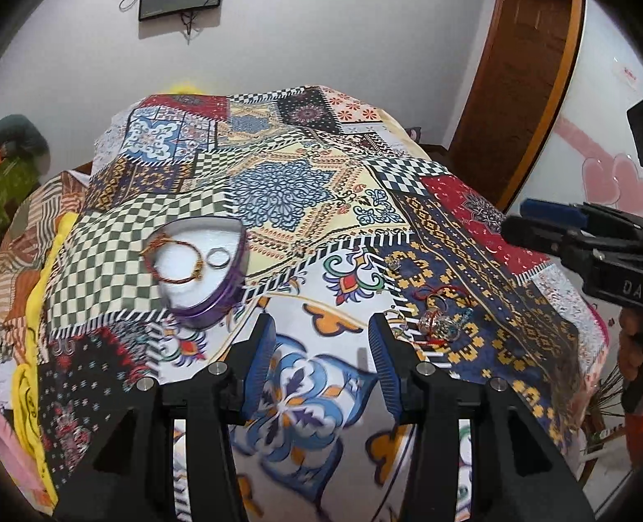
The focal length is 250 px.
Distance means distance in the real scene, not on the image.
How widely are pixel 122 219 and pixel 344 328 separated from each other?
277mm

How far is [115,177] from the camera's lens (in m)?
0.290

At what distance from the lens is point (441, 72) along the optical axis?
136.8 cm

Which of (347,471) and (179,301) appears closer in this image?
(347,471)

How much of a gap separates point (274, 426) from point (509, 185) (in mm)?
1382

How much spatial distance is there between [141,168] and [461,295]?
49.9cm

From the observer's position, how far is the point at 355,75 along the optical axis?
125.3 cm

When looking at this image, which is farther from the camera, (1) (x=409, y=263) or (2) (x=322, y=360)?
(1) (x=409, y=263)

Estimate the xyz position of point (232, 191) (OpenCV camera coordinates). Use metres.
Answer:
(-0.104, -0.081, 0.276)

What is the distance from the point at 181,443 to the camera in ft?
0.365

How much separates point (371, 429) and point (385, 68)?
70.89 inches

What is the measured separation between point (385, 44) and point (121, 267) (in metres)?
1.739

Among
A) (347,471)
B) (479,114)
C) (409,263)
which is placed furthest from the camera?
(479,114)

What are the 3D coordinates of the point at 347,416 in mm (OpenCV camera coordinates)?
(14, 87, 122)

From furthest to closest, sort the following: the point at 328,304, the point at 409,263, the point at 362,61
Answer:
the point at 362,61
the point at 409,263
the point at 328,304

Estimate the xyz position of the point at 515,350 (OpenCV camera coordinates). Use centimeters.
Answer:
(14.0, 6.5, 13.5)

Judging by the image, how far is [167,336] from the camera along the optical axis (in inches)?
6.93

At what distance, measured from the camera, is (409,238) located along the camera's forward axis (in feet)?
0.763

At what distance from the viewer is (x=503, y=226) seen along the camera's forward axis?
0.126 m

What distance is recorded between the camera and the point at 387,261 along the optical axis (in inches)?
8.23

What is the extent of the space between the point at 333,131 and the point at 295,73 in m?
0.916

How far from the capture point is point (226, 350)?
6.89 inches

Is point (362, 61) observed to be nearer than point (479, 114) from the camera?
Yes
